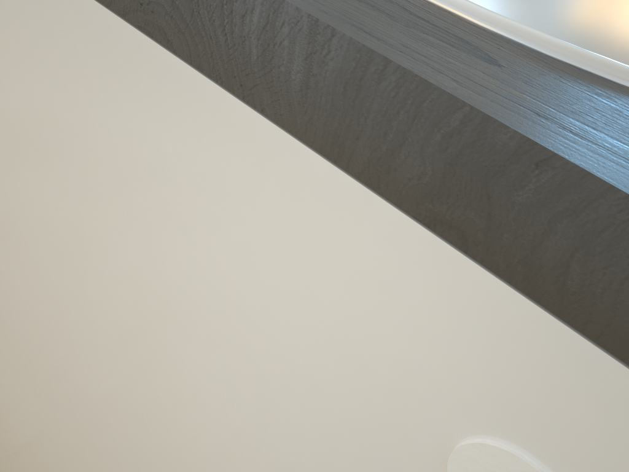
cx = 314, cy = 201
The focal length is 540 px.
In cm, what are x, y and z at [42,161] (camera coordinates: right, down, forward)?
(-16, -2, 31)

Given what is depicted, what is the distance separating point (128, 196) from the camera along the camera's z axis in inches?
10.5

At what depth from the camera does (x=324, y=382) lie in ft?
0.73

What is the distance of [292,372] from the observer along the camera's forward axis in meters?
0.23

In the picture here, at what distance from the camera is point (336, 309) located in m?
0.20

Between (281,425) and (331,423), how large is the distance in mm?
36

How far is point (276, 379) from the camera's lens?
24 centimetres

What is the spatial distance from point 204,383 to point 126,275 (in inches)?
2.9

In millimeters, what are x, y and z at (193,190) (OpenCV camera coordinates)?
(-52, -5, 232)

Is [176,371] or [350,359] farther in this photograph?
[176,371]

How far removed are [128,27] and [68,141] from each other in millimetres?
93

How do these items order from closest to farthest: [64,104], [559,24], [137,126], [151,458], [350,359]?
[350,359] < [137,126] < [64,104] < [151,458] < [559,24]

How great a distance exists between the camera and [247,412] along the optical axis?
27 cm

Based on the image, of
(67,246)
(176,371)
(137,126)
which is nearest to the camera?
(137,126)

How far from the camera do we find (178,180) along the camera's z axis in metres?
0.24

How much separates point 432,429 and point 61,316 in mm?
293

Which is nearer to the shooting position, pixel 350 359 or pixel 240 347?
pixel 350 359

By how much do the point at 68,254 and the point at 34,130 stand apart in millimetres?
80

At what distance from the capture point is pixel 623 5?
0.49m

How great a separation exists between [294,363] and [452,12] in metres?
0.15

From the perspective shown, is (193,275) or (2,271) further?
(2,271)

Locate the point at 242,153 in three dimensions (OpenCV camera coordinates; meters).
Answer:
(-0.03, -0.02, 0.20)

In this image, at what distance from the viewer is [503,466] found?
177 millimetres
